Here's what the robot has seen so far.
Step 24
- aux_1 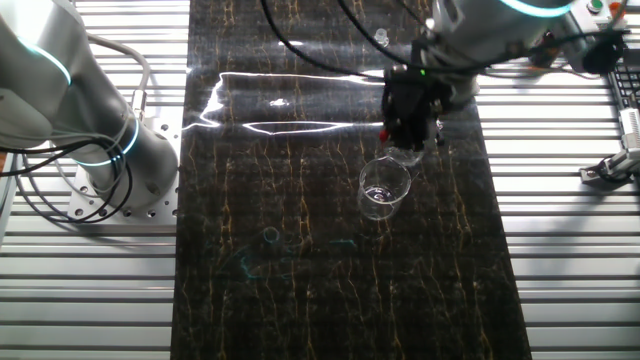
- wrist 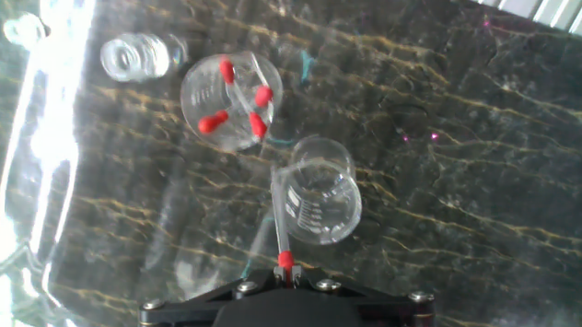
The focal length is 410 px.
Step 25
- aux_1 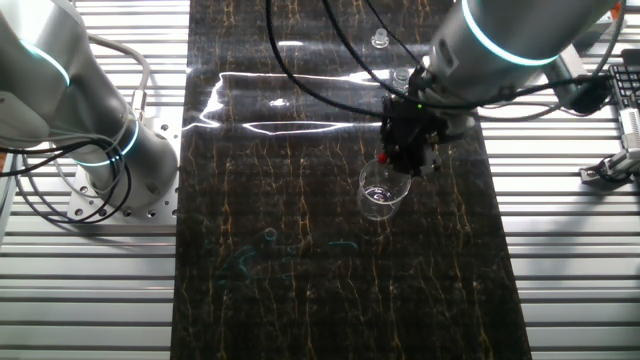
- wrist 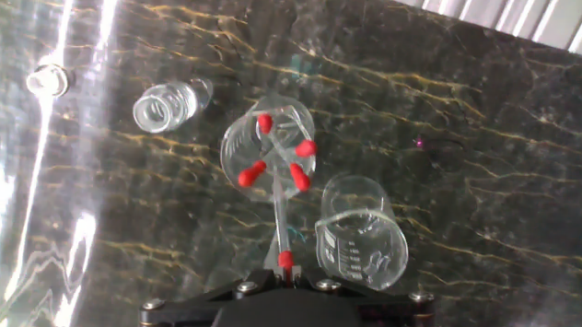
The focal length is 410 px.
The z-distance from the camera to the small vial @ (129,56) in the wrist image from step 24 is 41.4 cm.
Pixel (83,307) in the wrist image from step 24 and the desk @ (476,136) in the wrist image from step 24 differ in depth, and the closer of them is the desk @ (476,136) in the wrist image from step 24.
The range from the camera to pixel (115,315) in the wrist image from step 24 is 59.8 cm.
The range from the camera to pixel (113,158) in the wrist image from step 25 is 45.4 cm.
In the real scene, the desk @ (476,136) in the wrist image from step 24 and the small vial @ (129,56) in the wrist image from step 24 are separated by 38.0 cm, point to point.
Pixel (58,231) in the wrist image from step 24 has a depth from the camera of 56.5 cm.
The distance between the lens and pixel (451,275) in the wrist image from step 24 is 52.4 cm.
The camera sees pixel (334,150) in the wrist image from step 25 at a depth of 43.4 cm.
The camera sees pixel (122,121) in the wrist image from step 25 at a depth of 44.1 cm.
